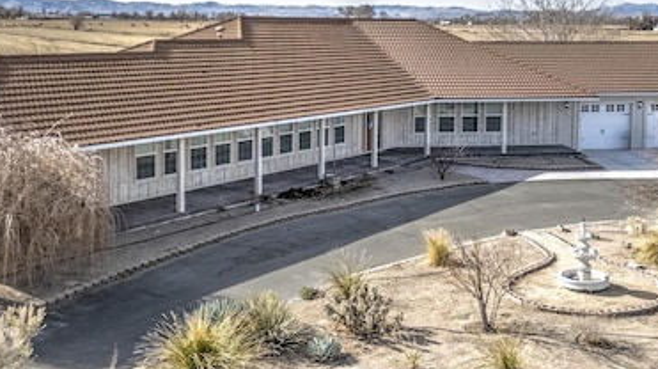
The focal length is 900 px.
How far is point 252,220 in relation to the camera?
79.3ft

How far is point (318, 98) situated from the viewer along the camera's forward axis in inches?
1175

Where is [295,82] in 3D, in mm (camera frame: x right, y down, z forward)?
(-1123, -3429, 30391)

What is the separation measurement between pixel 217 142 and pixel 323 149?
3911 millimetres

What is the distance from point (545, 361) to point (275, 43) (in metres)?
21.5

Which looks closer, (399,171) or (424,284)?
(424,284)

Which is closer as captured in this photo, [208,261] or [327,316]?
[327,316]

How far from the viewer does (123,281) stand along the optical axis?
18992 mm

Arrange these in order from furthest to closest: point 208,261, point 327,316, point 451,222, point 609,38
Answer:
1. point 609,38
2. point 451,222
3. point 208,261
4. point 327,316

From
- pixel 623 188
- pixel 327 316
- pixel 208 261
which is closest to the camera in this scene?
pixel 327 316

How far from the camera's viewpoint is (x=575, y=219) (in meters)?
24.8

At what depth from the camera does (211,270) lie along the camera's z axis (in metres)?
19.8

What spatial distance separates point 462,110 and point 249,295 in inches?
787

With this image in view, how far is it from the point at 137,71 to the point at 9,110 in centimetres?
533

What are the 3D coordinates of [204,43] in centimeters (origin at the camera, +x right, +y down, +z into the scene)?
(-416, -473, 3050)

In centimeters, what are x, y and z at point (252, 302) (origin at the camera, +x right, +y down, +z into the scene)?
(-130, 202, 1545)

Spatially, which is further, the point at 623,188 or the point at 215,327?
the point at 623,188

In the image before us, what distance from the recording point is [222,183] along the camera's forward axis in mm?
28038

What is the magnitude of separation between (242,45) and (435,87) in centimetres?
790

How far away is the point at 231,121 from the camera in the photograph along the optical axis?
25.7 m

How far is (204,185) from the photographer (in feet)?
89.5

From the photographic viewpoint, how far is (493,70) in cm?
3698

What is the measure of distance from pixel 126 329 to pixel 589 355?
26.3 ft
